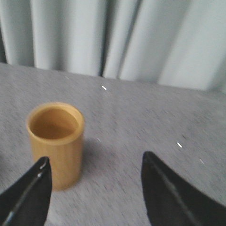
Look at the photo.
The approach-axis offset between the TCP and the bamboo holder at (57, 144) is 164mm.
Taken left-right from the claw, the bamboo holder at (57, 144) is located 52mm to the left.
